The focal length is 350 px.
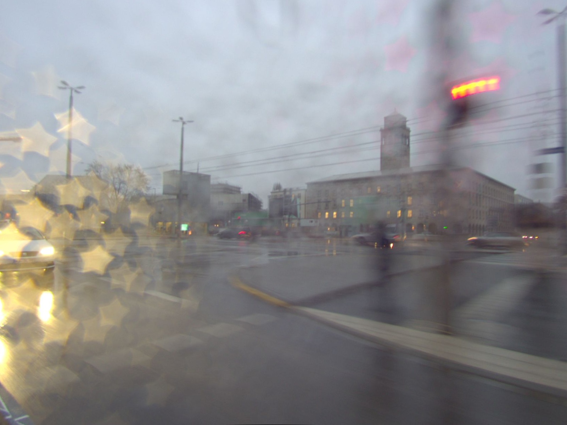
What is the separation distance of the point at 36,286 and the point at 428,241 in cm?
4518

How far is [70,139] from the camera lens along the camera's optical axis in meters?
33.3

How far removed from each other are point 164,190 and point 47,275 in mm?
69761

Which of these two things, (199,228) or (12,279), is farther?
(199,228)

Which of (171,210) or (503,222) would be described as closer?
(503,222)

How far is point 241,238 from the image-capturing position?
41.7 metres

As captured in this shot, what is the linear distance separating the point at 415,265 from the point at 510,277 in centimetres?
525

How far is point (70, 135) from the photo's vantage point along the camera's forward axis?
109 feet

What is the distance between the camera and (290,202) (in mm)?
55477

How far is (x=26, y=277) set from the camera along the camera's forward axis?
10306 millimetres

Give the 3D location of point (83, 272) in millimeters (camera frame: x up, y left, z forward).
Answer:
(-1829, 6237, 10848)

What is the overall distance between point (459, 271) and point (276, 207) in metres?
72.4

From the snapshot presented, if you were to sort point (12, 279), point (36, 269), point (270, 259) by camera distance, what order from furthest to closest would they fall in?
point (270, 259), point (36, 269), point (12, 279)

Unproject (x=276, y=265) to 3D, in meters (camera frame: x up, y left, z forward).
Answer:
(-1.68, 0.22, 11.43)

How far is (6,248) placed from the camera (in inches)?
403

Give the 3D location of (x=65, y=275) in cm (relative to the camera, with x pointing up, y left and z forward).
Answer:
(-178, 632, 1003)

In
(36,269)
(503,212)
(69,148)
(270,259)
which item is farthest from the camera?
(69,148)

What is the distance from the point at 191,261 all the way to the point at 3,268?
96.6ft

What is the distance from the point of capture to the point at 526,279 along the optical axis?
18.0ft

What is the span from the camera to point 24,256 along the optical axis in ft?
34.3

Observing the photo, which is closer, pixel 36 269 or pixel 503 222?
pixel 503 222

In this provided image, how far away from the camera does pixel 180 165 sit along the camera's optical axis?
43.6 m

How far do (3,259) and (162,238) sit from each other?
31657 millimetres
